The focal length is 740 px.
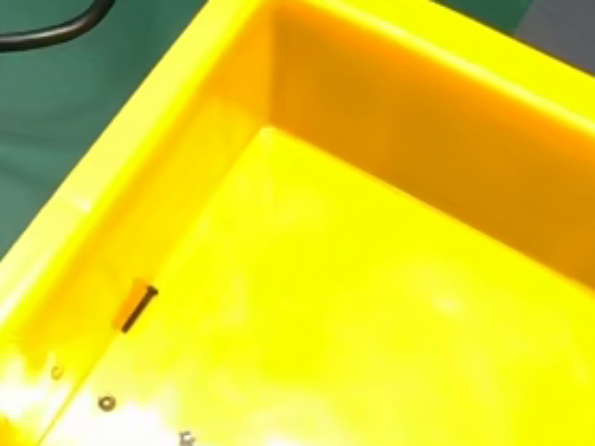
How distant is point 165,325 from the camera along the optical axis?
0.673ft

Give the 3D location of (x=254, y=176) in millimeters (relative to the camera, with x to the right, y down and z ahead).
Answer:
(-13, -14, 223)

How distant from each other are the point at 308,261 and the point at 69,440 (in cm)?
8.1

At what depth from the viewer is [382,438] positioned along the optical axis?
197mm

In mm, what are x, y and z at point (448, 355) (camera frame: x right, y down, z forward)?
(42, 37, 206)

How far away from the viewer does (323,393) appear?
0.201 metres

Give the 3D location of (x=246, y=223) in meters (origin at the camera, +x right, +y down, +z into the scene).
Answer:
(-0.015, 0.000, 0.218)

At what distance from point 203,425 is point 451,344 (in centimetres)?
7.2

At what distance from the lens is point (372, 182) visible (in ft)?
0.735

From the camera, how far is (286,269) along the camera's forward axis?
0.213 metres

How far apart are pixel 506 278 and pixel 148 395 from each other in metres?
0.107

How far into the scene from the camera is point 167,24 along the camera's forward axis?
0.814ft

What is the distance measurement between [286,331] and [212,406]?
0.095ft

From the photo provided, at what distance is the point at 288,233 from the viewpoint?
8.56 inches

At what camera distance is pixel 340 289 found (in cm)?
21.2

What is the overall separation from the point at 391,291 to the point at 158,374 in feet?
0.227

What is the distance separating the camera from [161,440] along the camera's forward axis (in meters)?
0.194
